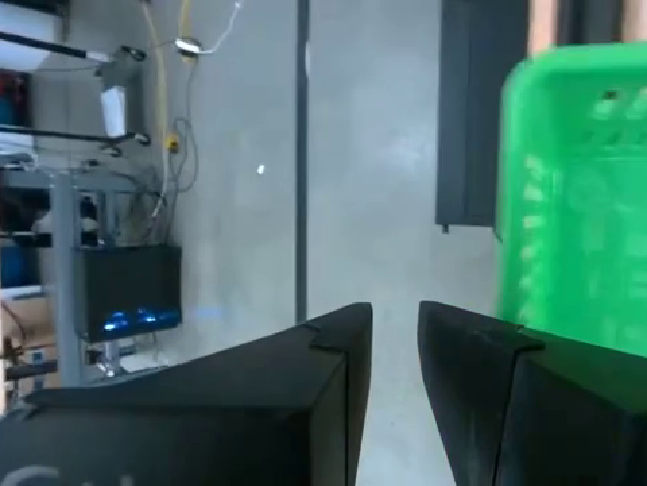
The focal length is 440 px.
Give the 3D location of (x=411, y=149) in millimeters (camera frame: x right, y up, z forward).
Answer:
(237, 250, 1154)

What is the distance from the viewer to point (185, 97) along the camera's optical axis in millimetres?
2193

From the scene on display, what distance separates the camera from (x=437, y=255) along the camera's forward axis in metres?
1.104

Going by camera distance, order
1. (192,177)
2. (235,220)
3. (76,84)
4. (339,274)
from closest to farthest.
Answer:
(339,274) → (235,220) → (192,177) → (76,84)

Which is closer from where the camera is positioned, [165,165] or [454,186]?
[454,186]

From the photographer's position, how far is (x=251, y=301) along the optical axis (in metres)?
1.843

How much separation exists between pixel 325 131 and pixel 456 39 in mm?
946

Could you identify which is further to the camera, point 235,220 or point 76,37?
point 76,37

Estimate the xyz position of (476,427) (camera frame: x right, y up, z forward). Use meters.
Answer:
(0.026, -0.031, 0.071)

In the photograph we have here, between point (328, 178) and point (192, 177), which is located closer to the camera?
point (328, 178)

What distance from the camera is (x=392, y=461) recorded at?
49.53 inches

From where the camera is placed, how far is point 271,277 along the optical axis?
1.709 m

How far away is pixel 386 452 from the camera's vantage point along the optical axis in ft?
4.190

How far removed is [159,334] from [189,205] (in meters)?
0.915

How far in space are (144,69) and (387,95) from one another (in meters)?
1.885

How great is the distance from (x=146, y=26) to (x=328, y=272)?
1.954 m

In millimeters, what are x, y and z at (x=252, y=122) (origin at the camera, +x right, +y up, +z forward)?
(-274, 473, 1740)

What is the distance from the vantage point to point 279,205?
163.6 centimetres

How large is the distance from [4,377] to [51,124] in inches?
89.49

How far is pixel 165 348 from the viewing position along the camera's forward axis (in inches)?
104.28

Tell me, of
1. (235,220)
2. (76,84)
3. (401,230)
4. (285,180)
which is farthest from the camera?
(76,84)

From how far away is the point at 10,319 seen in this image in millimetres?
2368

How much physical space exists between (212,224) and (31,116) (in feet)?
8.815
